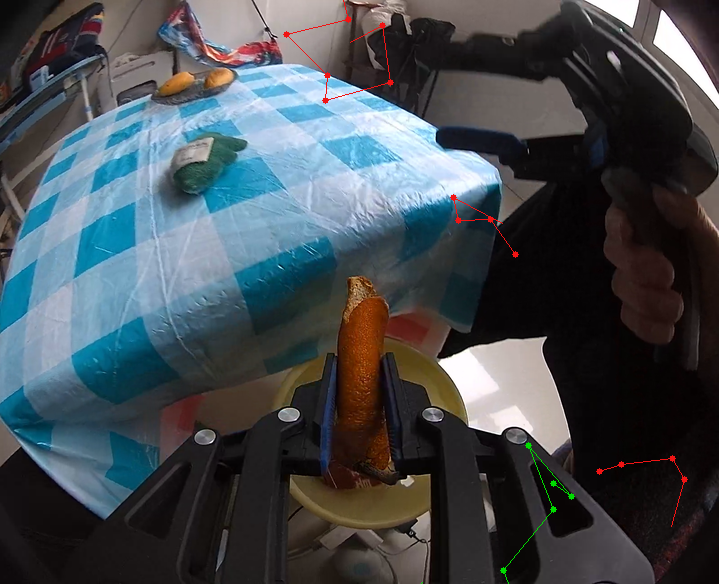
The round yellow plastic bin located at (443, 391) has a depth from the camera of 303 mm.
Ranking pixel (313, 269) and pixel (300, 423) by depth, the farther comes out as pixel (313, 269).
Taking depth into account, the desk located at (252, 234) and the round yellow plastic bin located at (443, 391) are 271 mm apart.
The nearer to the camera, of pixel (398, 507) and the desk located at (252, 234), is the desk located at (252, 234).
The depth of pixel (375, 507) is 237 mm.
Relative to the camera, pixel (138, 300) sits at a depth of 107 mm.
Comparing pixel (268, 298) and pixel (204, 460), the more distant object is pixel (268, 298).
